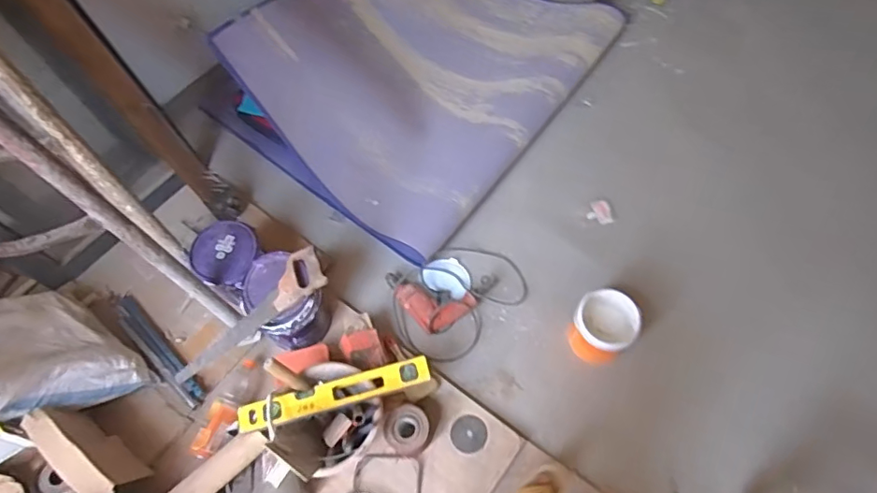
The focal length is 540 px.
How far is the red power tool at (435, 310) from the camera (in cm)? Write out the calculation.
Edges: (393, 291), (476, 307)
Physical span across the line of sight ~ 23.6 cm
Span in pixels = sqrt((476 - 393)**2 + (307 - 291)**2) = 85 px
Distance = focal length * physical span / span in pixels = 540 * 23.6 / 85 = 149.9 cm
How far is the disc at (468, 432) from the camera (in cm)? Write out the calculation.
Edges: (468, 414), (468, 454)
Physical span across the line of sight ~ 10.4 cm
Span in pixels = 454 - 414 = 40 px
Distance = focal length * physical span / span in pixels = 540 * 10.4 / 40 = 140.4 cm
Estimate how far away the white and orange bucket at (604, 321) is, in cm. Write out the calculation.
Edges: (603, 288), (603, 363)
Physical span across the line of sight ~ 19.9 cm
Span in pixels = 363 - 288 = 75 px
Distance = focal length * physical span / span in pixels = 540 * 19.9 / 75 = 143.3 cm
